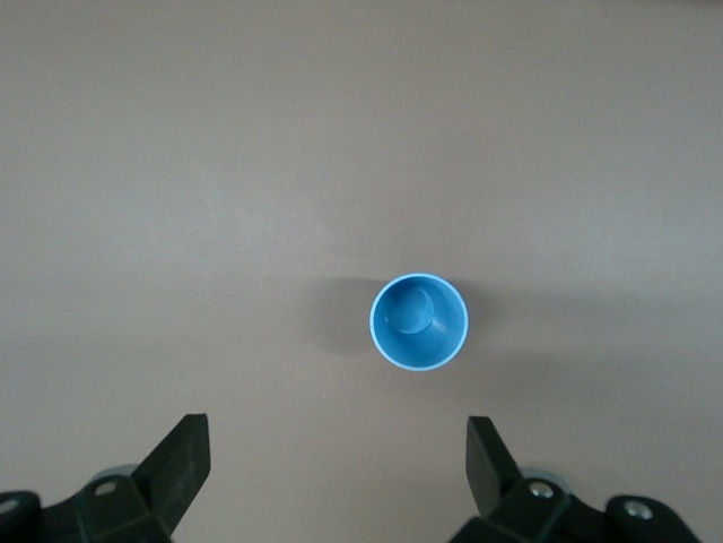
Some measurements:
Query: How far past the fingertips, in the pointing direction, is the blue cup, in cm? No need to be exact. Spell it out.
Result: thirty centimetres
